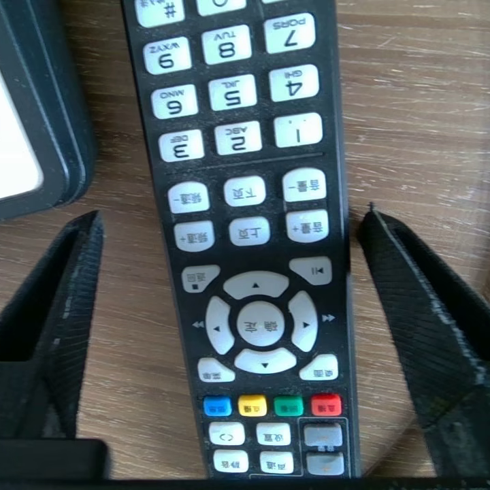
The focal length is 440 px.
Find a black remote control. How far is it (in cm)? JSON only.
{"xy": [234, 56], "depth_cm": 9.8}
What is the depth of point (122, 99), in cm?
13.5
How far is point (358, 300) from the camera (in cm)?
13.8
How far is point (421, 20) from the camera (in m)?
0.118
